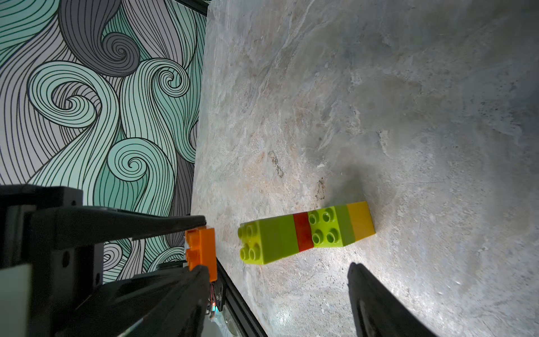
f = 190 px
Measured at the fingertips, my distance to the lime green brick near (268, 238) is 6 centimetres.
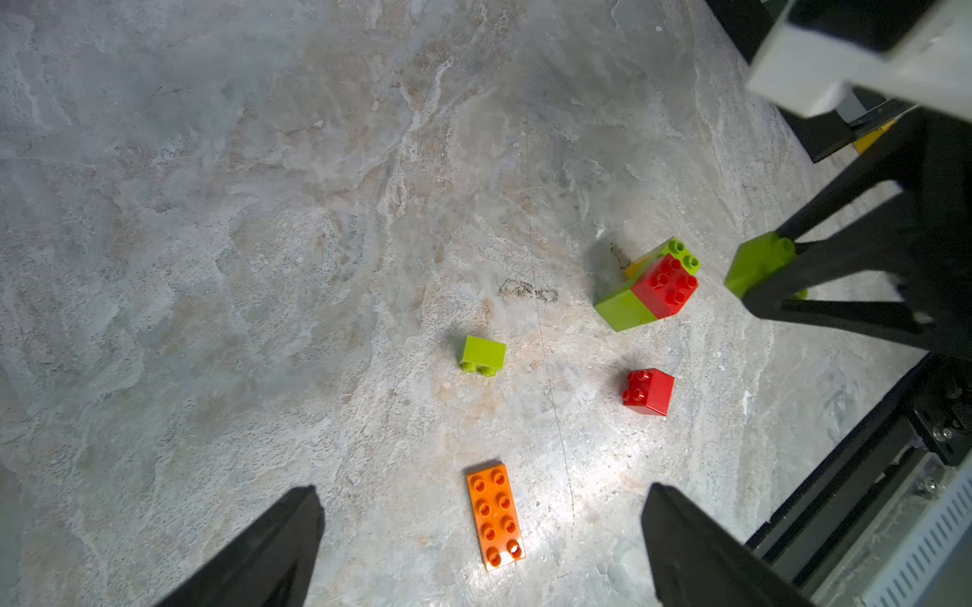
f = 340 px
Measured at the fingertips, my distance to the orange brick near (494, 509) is 19 centimetres.
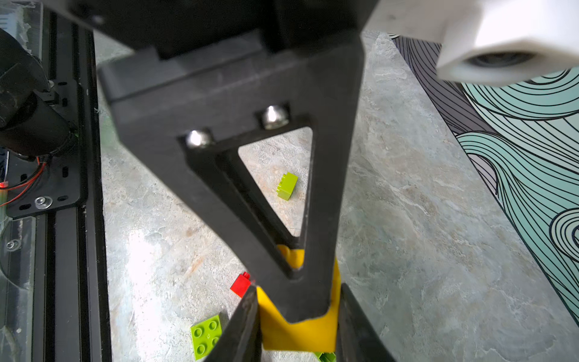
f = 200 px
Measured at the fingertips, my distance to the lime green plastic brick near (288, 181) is 24 centimetres.
